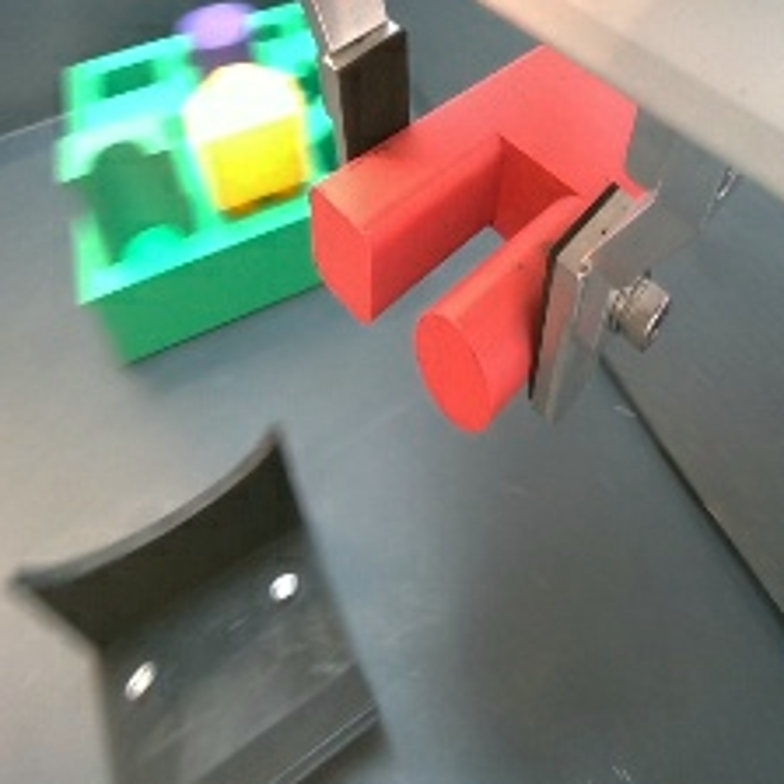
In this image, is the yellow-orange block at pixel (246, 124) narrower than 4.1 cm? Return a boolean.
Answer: False
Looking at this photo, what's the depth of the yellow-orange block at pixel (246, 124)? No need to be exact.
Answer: 33 cm
